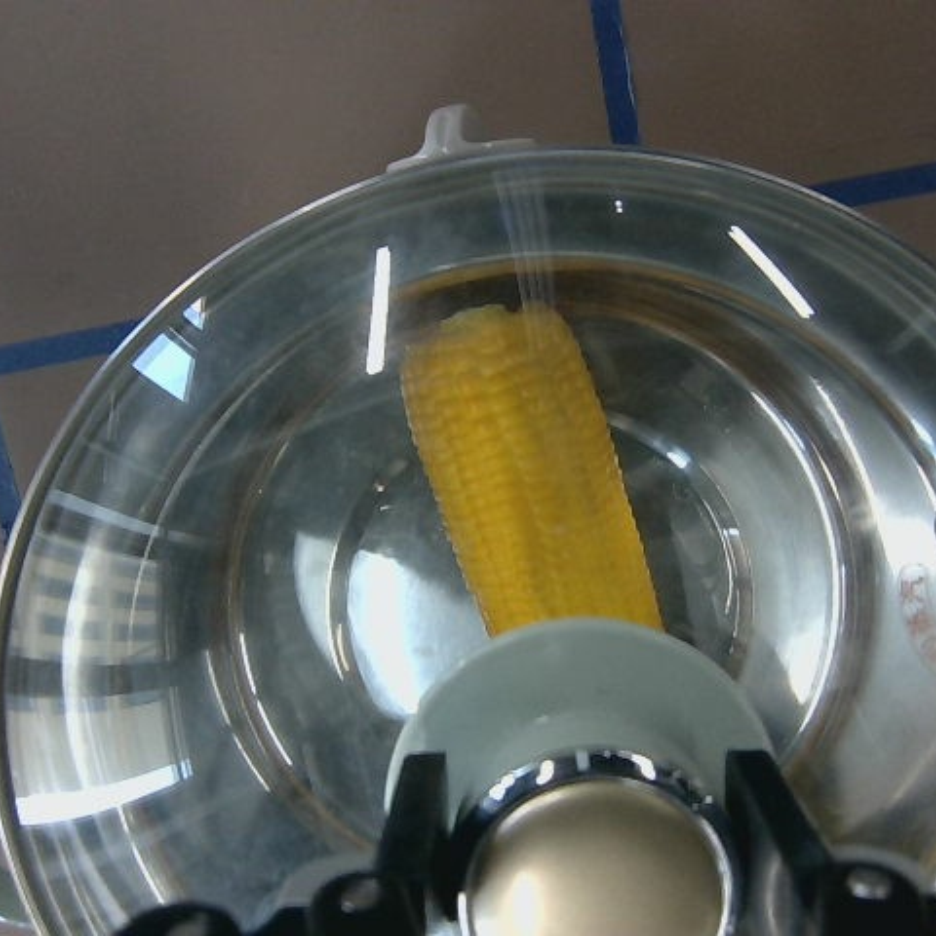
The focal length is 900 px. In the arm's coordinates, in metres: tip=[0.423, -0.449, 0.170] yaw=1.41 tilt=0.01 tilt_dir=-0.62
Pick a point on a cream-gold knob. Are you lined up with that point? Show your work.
Cream-gold knob: pixel (599, 858)
Going straight down, the gripper lands at: (585, 800)
Error right in the image ≈ 0.000 m
Error up in the image ≈ 0.004 m
Image right, in the arm's axes = (cos(yaw), sin(yaw)) = (cos(1.41), sin(1.41)) = (0.160, 0.987)
Image up, in the arm's axes = (-sin(yaw), cos(yaw)) = (-0.987, 0.160)
Move = error right × image right + error up × image up = 0.000 × (0.160, 0.987) + 0.004 × (-0.987, 0.160) = (-0.004, 0.001) m
Goal = tip + move = (0.423, -0.449) + (-0.004, 0.001) = (0.419, -0.448) m
Distance to move = √((-0.004)² + 0.001²) = 0.004 m
Lined up (within 0.02 m)? 0.004 < 0.02, so yes
